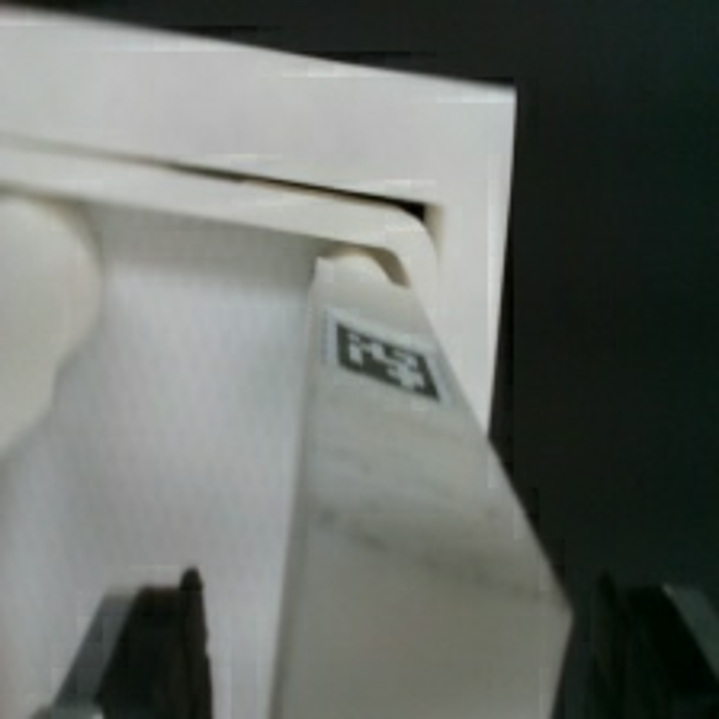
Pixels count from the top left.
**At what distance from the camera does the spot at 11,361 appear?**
127 mm

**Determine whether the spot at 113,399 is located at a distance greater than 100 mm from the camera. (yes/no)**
yes

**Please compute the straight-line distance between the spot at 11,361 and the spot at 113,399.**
55 mm

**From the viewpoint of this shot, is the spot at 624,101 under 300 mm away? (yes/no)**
yes

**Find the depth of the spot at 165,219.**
176 mm

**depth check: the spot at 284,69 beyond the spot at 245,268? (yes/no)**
no

